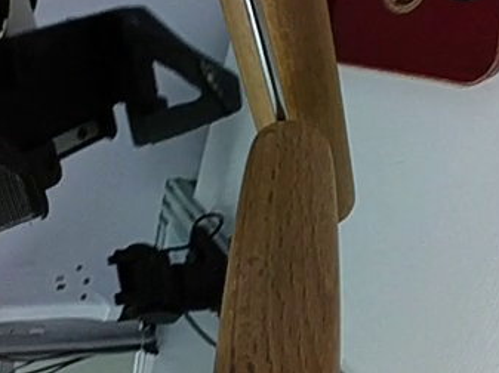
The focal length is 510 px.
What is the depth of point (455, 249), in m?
0.37
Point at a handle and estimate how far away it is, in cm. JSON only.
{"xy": [277, 344], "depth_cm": 8.7}
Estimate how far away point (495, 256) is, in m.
0.34
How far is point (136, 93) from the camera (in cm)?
23.3
